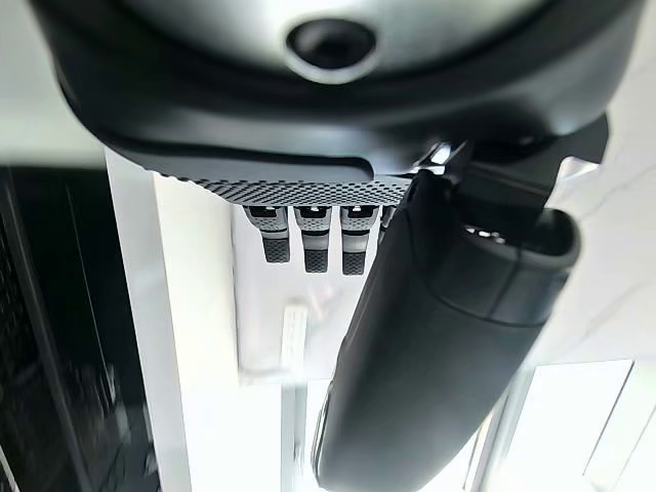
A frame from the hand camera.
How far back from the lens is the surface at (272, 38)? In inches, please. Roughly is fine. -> 2 inches.
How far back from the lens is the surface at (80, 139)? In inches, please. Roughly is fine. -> 12 inches.
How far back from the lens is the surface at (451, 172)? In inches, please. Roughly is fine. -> 2 inches.
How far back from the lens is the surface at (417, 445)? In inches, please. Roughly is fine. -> 3 inches.
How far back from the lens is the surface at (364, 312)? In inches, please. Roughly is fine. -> 3 inches.
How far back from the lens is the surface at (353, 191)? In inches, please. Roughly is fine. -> 3 inches.
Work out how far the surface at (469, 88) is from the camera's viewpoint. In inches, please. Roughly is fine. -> 2 inches.
